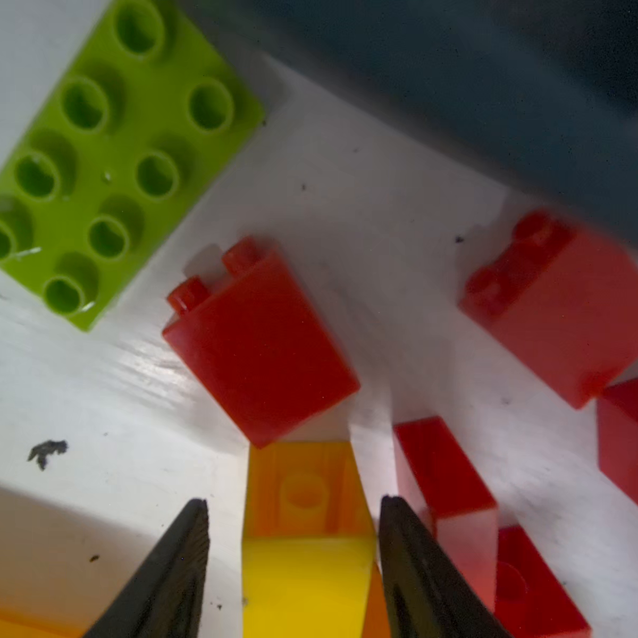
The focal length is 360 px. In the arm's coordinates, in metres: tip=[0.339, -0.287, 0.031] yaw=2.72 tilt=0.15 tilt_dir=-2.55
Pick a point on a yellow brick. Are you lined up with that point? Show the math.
Yellow brick: at (307, 574)
Going straight down, the gripper lands at: (298, 516)
Offset right in the picture ≈ 0.001 m
Offset up in the picture ≈ 0.000 m
Picture right, in the arm's axes = (cos(yaw), sin(yaw)) = (cos(2.72), sin(2.72)) = (-0.912, 0.409)
Picture up, in the arm's axes = (-sin(yaw), cos(yaw)) = (-0.409, -0.912)
Move = offset right × picture right + offset up × picture up = 0.001 × (-0.912, 0.409) + 0.000 × (-0.409, -0.912) = (-0.001, 0.000) m
Goal = tip + move = (0.339, -0.287) + (-0.001, 0.000) = (0.338, -0.287) m
Distance to move = √((-0.001)² + 0.000²) = 0.001 m
Lined up (within 0.02 m)? 0.001 < 0.02, so yes
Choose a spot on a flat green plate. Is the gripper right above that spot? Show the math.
Flat green plate: at (109, 165)
Going straight down, the gripper lands at: (298, 516)
Offset right in the picture ≈ -0.038 m
Offset up in the picture ≈ 0.083 m
Picture right, in the arm's axes = (cos(yaw), sin(yaw)) = (cos(2.72), sin(2.72)) = (-0.912, 0.409)
Picture up, in the arm's axes = (-sin(yaw), cos(yaw)) = (-0.409, -0.912)
Move = offset right × picture right + offset up × picture up = -0.038 × (-0.912, 0.409) + 0.083 × (-0.409, -0.912) = (0.001, -0.091) m
Goal = tip + move = (0.339, -0.287) + (0.001, -0.091) = (0.340, -0.378) m
Distance to move = √(0.001² + (-0.091)²) = 0.091 m
Lined up (within 0.02 m)? 0.091 ≥ 0.02, so no
